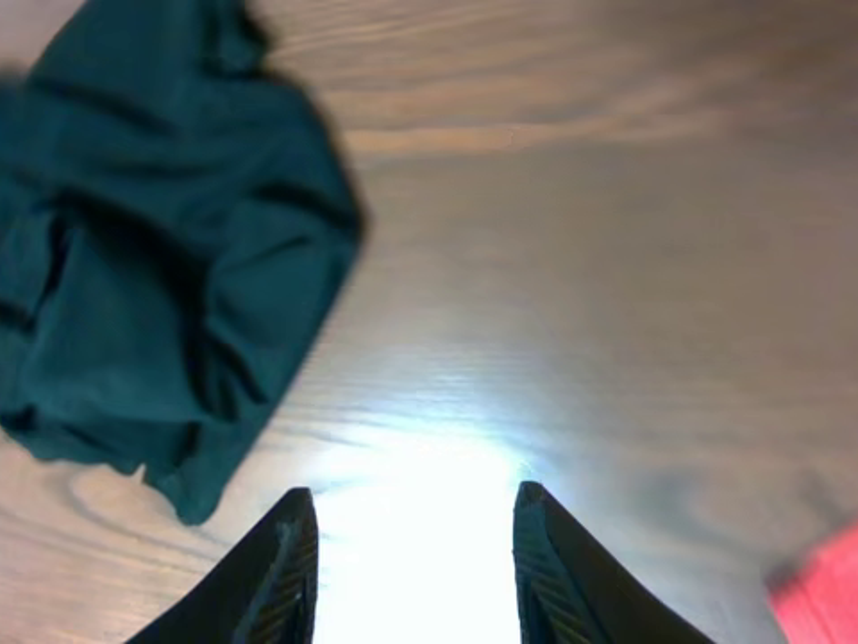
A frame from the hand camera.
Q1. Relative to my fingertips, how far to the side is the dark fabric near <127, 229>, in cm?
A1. 19.4 cm to the left.

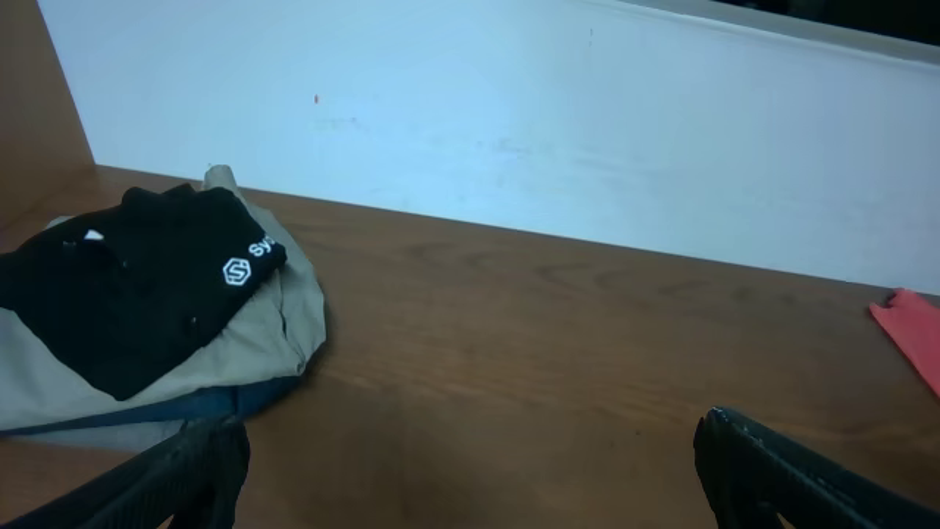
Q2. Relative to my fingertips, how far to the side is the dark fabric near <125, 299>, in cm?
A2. 29.4 cm to the left.

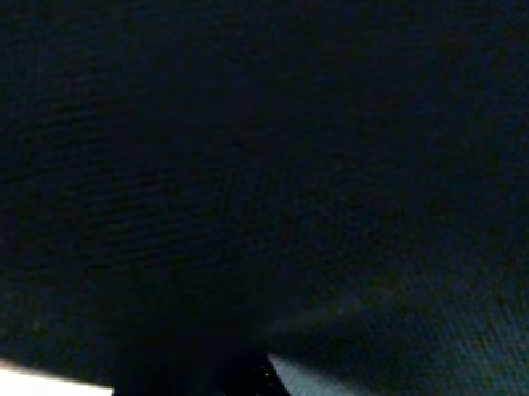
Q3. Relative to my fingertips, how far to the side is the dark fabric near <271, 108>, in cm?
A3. 1.3 cm to the right.

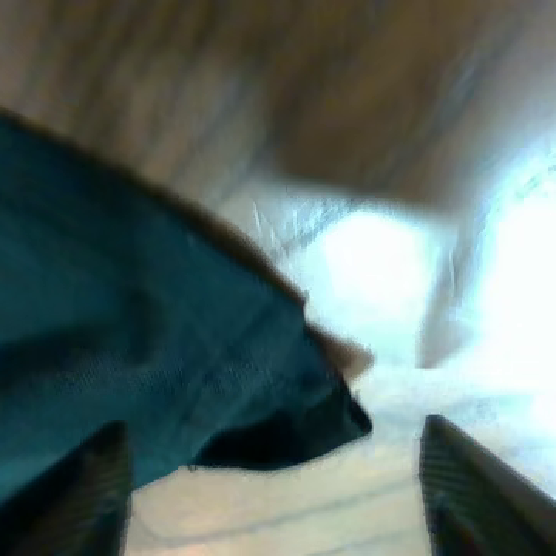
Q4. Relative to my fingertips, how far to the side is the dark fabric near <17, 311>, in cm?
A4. 5.6 cm to the left.

